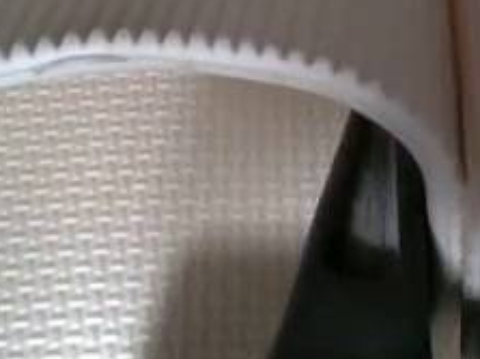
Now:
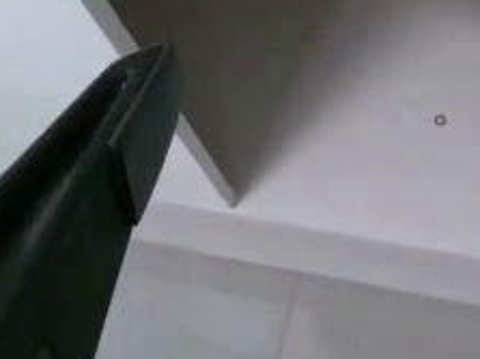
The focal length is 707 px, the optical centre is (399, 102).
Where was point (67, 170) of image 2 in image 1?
on the gripper
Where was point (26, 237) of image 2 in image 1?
on the gripper
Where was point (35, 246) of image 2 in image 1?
on the gripper
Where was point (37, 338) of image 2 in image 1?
on the gripper
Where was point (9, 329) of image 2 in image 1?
on the gripper
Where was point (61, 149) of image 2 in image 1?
on the gripper
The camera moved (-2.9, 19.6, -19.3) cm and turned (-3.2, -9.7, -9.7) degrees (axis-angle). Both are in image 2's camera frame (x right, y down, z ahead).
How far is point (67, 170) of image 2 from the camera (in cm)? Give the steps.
Match in image 1: it moves with the camera, so can't triangulate
Depth by eye ≈ 9.0 cm
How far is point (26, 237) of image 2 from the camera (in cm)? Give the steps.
Match in image 1: it moves with the camera, so can't triangulate
Depth by eye ≈ 7.9 cm
